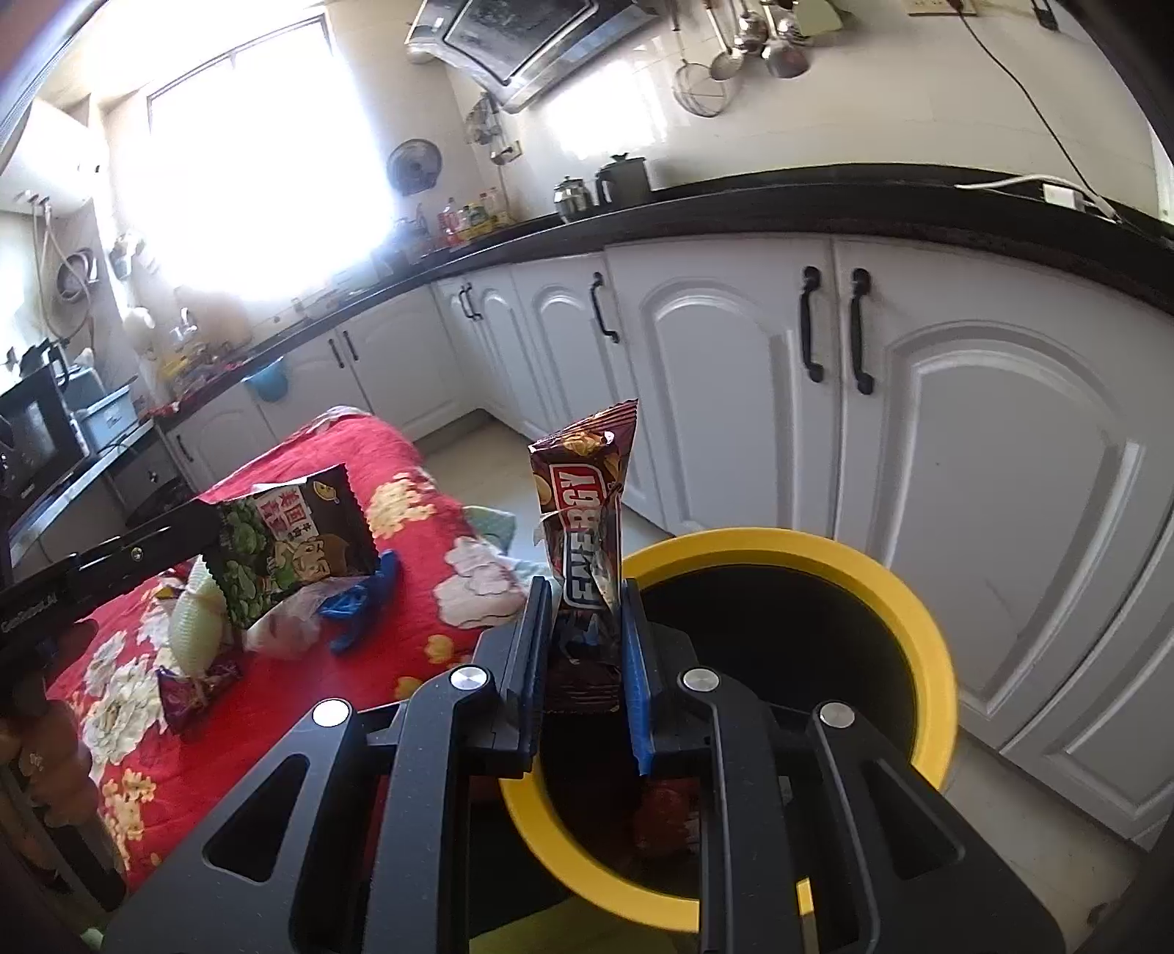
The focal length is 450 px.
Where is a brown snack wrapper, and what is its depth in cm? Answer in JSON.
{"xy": [580, 465], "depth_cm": 12.0}
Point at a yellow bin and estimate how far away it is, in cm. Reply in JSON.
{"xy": [792, 581], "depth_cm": 29.9}
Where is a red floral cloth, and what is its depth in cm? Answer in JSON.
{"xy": [413, 641], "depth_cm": 24.3}
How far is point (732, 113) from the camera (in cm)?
77.7
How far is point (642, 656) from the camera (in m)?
0.086
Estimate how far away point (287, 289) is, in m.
1.709
